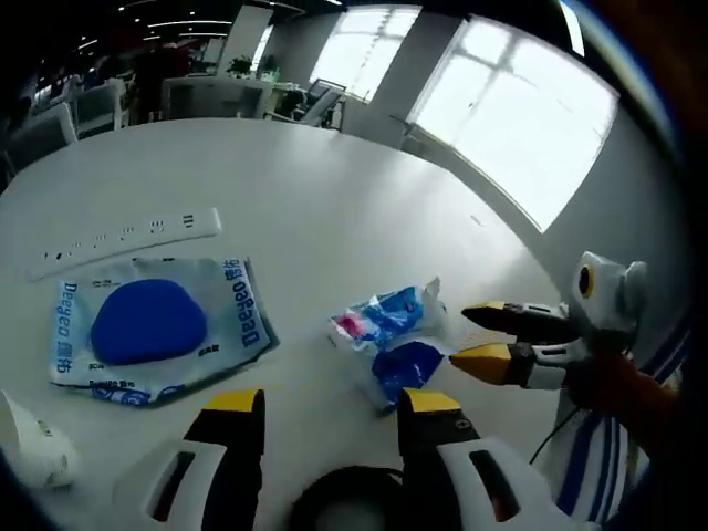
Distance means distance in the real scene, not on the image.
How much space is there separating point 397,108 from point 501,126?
115.0 cm

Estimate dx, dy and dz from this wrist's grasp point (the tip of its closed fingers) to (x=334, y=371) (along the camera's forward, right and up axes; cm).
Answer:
(7.3, -0.4, -2.9)

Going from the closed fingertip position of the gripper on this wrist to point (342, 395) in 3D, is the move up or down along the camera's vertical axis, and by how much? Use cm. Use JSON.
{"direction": "down", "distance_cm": 4.7}

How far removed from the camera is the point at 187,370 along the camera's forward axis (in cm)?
14.1

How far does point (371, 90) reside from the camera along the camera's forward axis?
2.221 metres

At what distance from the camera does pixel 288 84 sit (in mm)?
2105

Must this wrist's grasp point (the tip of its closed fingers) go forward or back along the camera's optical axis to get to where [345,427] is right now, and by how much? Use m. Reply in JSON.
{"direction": "forward", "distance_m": 0.043}

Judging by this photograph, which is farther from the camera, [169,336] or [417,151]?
[417,151]

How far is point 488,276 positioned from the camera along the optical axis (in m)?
0.418

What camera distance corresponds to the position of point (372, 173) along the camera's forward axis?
51.1 cm

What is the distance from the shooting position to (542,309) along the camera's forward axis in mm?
176

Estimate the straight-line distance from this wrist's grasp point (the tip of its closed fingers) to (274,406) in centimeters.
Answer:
7.7

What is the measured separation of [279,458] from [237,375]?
7.4 centimetres

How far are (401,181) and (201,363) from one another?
22.16 inches

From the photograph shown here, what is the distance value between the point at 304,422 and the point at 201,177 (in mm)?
366

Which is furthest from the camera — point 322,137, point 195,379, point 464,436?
point 322,137

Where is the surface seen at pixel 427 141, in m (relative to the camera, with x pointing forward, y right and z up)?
(1.915, 0.848, 1.382)

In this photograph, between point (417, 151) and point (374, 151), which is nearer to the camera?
point (374, 151)

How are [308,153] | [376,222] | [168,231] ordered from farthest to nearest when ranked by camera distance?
[308,153]
[376,222]
[168,231]

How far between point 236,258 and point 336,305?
119 millimetres

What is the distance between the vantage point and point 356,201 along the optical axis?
1.290 ft

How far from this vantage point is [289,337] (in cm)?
20.2

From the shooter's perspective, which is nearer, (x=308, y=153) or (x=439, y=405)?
(x=439, y=405)

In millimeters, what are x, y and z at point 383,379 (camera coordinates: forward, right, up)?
(199, 38, -90)

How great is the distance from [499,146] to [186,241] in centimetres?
225.8

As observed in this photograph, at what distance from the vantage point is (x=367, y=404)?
0.187 meters

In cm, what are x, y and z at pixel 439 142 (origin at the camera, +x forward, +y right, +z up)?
(183.0, 94.0, 133.2)
